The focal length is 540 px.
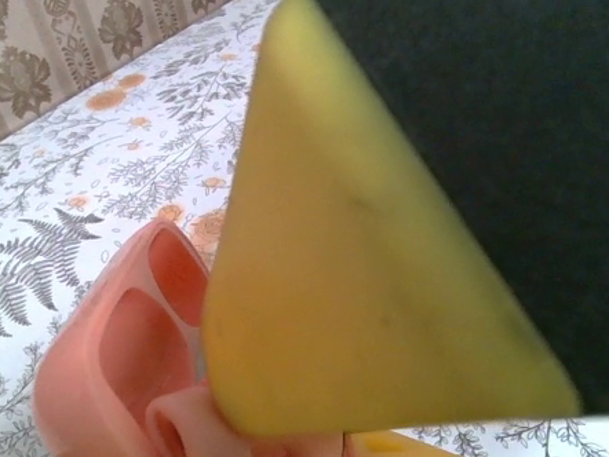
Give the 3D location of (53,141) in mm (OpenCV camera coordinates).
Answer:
(-233, -81, 482)

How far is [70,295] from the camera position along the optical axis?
0.335 meters

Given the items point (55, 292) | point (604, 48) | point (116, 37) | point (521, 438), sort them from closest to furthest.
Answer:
1. point (604, 48)
2. point (521, 438)
3. point (55, 292)
4. point (116, 37)

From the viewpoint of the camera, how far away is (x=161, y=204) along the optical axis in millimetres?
399

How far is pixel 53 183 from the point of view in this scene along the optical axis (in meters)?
0.432

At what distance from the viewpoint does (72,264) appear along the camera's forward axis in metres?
0.356

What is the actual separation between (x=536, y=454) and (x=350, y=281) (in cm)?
25.1

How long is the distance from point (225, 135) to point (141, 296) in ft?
1.333

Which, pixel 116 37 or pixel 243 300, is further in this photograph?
pixel 116 37

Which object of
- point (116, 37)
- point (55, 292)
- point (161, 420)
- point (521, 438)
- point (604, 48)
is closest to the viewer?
point (604, 48)

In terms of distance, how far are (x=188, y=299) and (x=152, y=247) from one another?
0.013m

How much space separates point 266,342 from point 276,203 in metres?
0.013

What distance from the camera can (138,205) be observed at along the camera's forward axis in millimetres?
400

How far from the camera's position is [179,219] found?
0.383m

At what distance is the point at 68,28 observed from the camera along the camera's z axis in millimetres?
561

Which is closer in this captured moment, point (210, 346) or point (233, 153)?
point (210, 346)

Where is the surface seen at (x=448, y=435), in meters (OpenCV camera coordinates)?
(0.067, 0.097, 0.253)

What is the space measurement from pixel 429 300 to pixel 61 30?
624 mm

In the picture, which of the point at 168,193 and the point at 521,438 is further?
the point at 168,193

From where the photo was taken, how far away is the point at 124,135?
47.9 centimetres

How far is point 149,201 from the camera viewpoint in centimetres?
40.2

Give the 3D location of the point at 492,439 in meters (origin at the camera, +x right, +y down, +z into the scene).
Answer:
(0.086, 0.097, 0.250)

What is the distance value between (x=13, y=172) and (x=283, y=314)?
1.582 ft
